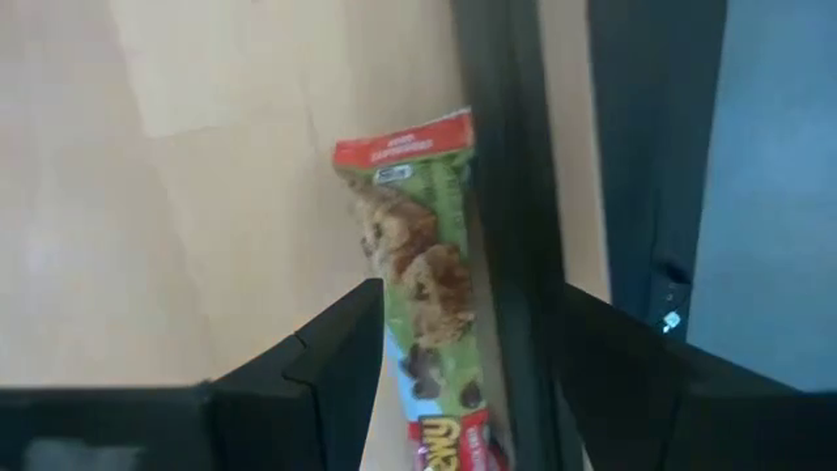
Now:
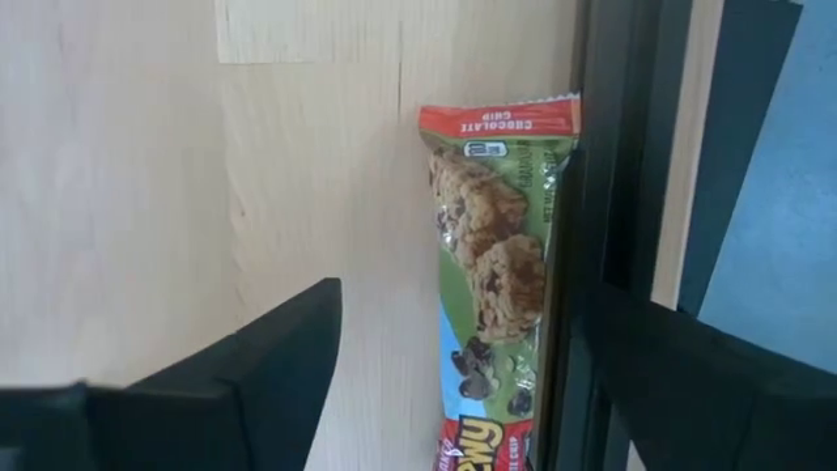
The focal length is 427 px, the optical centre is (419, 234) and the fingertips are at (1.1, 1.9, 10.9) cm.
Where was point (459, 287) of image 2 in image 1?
[394, 301]
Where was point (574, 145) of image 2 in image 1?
[471, 155]
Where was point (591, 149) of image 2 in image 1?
[486, 154]
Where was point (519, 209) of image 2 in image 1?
[431, 223]
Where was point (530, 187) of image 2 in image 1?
[436, 201]
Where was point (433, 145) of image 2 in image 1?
[347, 179]
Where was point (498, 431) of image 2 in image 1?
[455, 424]
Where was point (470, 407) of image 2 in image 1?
[425, 407]
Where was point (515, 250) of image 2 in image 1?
[435, 259]
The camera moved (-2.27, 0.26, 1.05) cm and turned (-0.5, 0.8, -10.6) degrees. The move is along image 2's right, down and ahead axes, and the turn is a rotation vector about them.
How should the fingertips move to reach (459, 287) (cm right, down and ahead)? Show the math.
Same point in image 1: (394, 301)
Lens distortion: small
With the camera's turn undone = (394, 301) rotated by (0.5, -0.8, 10.6) degrees = (377, 291)
Shift in x = 377 - 459 = -82 px
Pixels from centre = 377 - 419 = -42 px
Depth = (focal length × move right - pixels from centre × move ahead) / shift = (427 × (-2.27) - (-42) × 1.05) / (-82) = (-969.29 - (-44.1)) / (-82) = -925.19 / (-82) = 11.3 cm
Right of the camera = (x - centre x) × depth / focal length = (459 - 419) × 11.3 / 427 = 1.1 cm
Down from the camera = (y - centre y) × depth / focal length = (287 - 234) × 11.3 / 427 = 1.4 cm
Offset = (right, down, depth) - fingertips = (1.1, 1.4, 11.3) - (1.1, 1.9, 10.9) = (0.0, -0.5, 0.4) cm
Would closing now pinch that exact spot? maybe
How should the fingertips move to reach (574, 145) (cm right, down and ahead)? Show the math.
Same point in image 1: (471, 155)
Lens distortion: small
With the camera's turn undone = (471, 155) rotated by (0.5, -0.8, 10.6) degrees = (479, 162)
Shift in x = 479 - 574 = -95 px
Pixels from centre = 479 - 419 = 60 px
Depth = (focal length × move right - pixels from centre × move ahead) / shift = (427 × (-2.27) - 60 × 1.05) / (-95) = (-969.29 - 63) / (-95) = -1032.29 / (-95) = 10.9 cm
Right of the camera = (x - centre x) × depth / focal length = (574 - 419) × 10.9 / 427 = 4.0 cm
Down from the camera = (y - centre y) × depth / focal length = (145 - 234) × 10.9 / 427 = -2.3 cm
Offset = (right, down, depth) - fingertips = (4.0, -2.3, 10.9) - (1.1, 1.9, 10.9) = (2.9, -4.2, 0.0) cm
Would closing now pinch that exact spot? no
